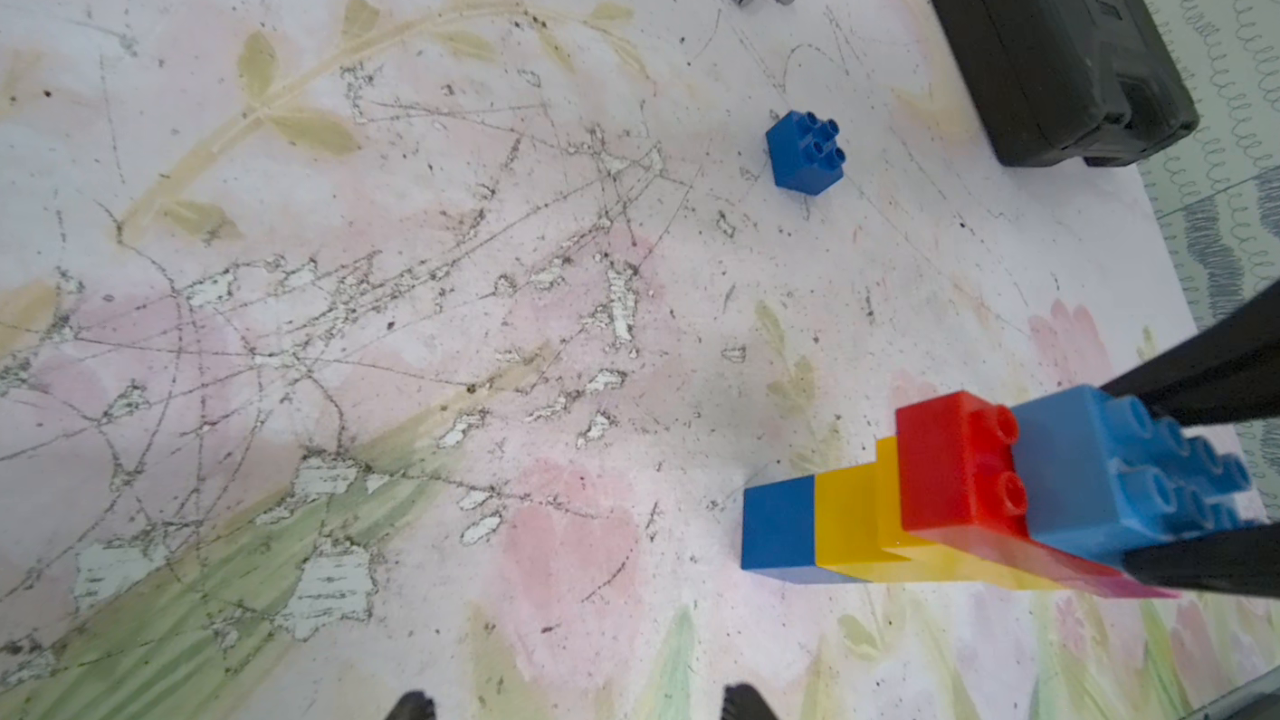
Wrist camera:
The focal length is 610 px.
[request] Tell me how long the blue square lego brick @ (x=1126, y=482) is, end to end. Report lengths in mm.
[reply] 47 mm
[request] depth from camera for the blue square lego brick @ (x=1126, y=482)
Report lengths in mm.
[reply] 134 mm
